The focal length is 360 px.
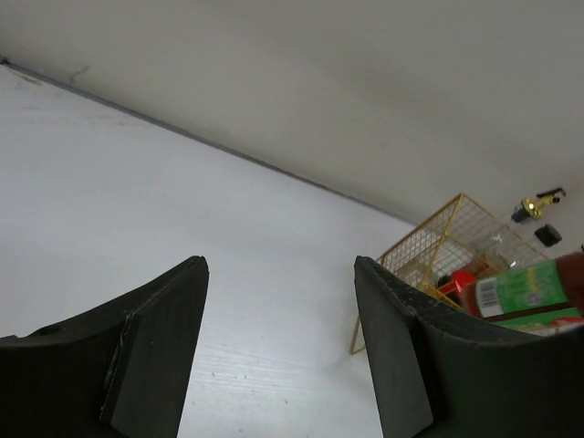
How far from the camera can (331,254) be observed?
26.98 inches

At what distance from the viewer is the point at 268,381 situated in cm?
48.0

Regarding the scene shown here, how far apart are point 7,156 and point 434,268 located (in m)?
0.67

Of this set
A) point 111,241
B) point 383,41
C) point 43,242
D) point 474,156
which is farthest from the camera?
point 474,156

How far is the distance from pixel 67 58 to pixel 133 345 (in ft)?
2.15

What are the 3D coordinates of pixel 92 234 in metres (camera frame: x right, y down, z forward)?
(-0.268, 0.013, 0.471)

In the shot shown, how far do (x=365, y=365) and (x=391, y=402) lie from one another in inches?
20.59

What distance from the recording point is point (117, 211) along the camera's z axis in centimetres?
50.9

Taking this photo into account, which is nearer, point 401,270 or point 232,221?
point 232,221

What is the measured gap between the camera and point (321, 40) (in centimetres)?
56.6

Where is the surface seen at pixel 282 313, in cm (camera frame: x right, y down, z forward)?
(-1.9, 13.8, 55.4)

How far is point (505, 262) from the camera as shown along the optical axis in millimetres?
567

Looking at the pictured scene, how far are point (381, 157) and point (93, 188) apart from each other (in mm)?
549

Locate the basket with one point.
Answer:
(453,230)

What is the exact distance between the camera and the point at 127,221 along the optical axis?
507 millimetres

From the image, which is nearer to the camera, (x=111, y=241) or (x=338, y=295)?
(x=111, y=241)

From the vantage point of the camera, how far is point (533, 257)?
1.827 ft

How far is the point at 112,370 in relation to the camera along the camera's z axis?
0.07 metres
